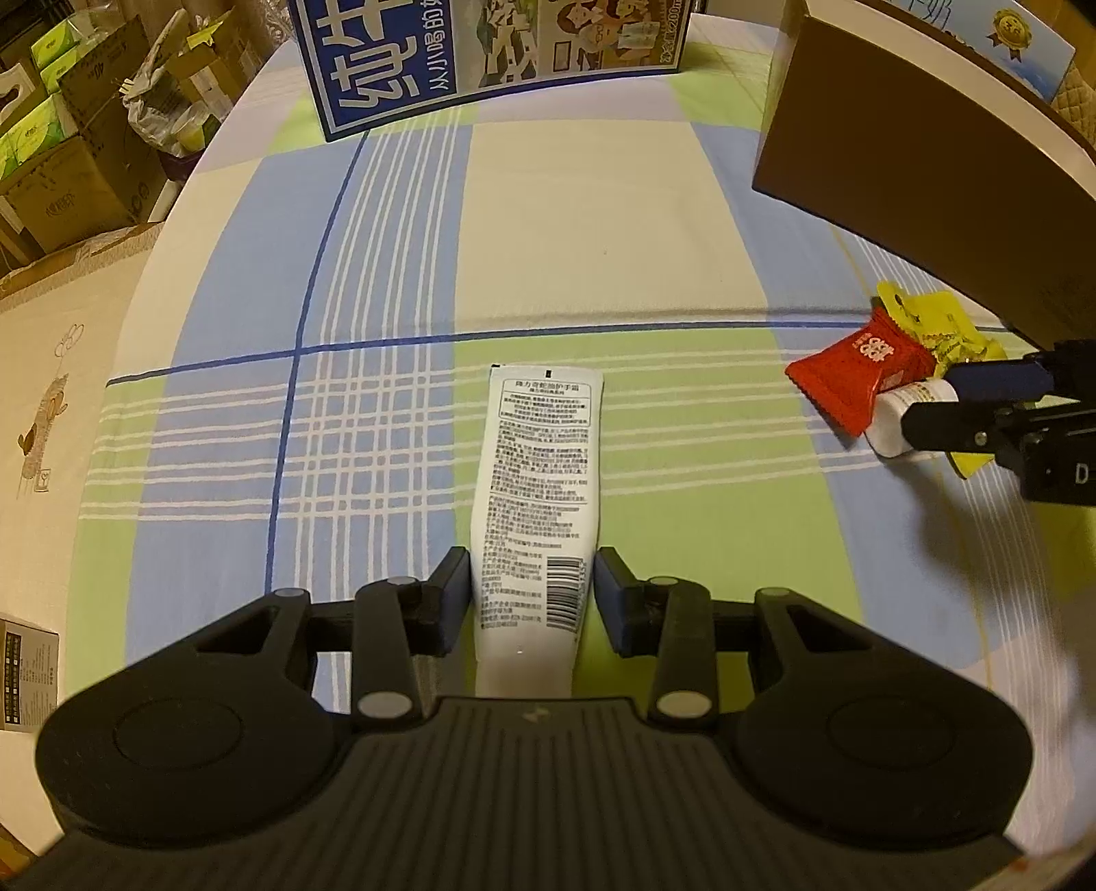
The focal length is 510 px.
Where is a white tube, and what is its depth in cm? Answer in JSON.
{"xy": [538, 495], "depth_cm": 16.9}
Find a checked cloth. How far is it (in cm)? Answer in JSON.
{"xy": [589, 227], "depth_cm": 24.1}
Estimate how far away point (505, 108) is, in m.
0.29
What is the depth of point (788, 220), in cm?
24.9
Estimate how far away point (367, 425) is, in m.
0.20
